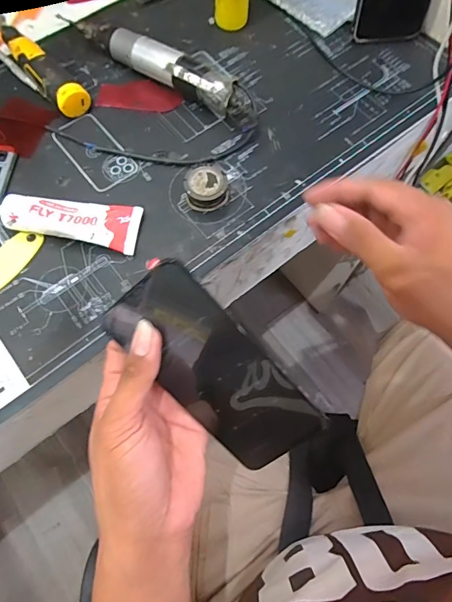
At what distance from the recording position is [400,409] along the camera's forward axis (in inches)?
21.81

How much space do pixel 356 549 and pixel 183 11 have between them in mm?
563

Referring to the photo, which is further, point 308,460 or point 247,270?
point 308,460

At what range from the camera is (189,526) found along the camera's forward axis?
26.2cm

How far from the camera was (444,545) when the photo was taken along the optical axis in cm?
33.9

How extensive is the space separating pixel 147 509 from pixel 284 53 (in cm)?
45.5

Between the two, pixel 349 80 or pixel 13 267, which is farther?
pixel 349 80

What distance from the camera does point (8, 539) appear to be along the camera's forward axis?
0.972 m

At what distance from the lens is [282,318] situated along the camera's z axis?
115.8 cm

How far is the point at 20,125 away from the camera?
1.346ft

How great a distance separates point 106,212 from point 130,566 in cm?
26.7

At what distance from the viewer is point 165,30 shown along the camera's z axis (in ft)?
1.505

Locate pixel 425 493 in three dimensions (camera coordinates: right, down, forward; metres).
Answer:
(0.224, 0.216, 0.469)

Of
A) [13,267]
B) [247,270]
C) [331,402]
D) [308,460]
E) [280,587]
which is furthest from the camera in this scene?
[331,402]

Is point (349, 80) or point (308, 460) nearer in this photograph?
point (349, 80)

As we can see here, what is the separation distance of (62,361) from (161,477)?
0.457 feet

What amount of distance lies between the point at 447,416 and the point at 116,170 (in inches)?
18.60

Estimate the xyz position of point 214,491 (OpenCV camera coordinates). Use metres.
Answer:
(-0.013, 0.217, 0.476)

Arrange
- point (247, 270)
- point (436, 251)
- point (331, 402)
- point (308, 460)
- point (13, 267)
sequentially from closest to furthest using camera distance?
point (436, 251) < point (13, 267) < point (247, 270) < point (308, 460) < point (331, 402)

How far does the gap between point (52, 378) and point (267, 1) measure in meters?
0.460

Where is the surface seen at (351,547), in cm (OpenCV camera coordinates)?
(10.4, 20.4, 34.4)

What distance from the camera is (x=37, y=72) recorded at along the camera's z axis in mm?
406

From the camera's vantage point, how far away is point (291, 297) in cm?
117.6
